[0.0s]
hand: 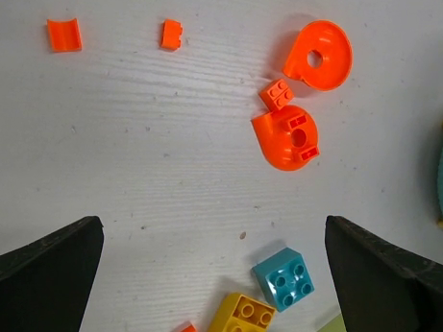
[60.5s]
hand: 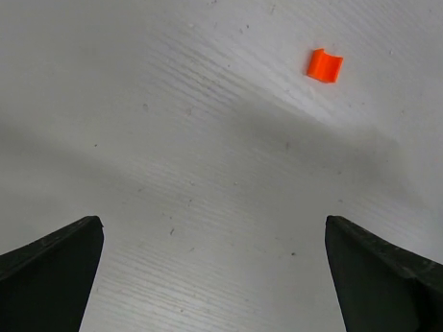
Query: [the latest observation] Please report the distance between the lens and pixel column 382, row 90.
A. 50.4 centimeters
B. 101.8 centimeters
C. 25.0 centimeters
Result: C
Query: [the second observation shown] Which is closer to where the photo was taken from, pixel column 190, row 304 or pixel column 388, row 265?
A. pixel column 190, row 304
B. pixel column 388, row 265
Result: B
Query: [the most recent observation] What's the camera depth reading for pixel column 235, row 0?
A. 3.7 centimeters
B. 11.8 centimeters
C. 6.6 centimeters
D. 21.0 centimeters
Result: D
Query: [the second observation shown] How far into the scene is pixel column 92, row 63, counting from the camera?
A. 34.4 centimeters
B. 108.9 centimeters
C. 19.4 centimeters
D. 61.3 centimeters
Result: C
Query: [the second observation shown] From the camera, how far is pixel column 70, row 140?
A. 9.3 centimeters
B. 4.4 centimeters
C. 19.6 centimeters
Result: C
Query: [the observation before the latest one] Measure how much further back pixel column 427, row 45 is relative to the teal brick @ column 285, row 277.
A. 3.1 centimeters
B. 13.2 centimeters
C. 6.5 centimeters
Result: C
